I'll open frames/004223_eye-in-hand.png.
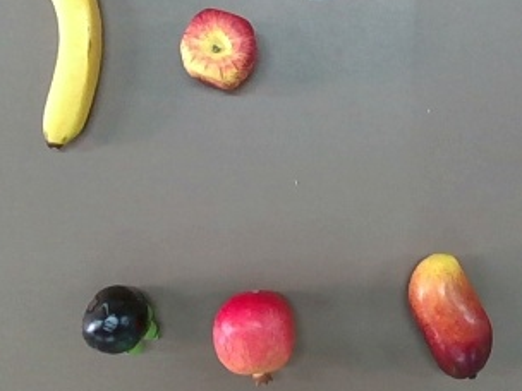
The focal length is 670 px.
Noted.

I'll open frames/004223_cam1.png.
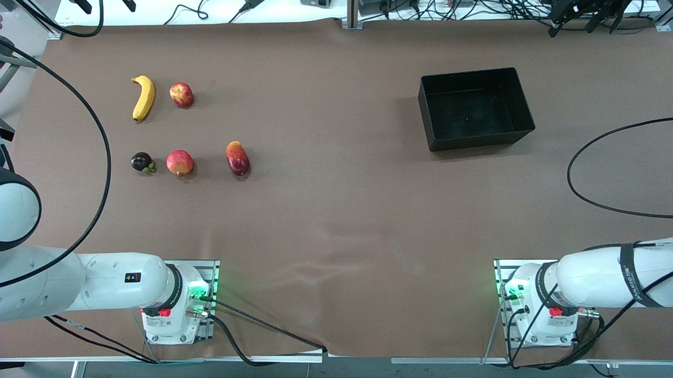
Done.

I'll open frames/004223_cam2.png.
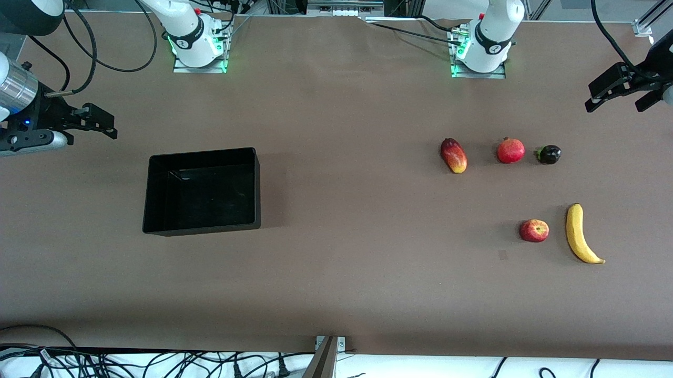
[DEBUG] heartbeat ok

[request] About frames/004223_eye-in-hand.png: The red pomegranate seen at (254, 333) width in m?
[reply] 0.077 m
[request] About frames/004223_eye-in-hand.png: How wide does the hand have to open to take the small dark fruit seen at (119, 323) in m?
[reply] 0.063 m
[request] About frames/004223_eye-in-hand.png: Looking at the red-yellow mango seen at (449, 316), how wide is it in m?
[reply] 0.060 m
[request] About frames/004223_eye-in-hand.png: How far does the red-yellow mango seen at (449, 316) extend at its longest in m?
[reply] 0.113 m
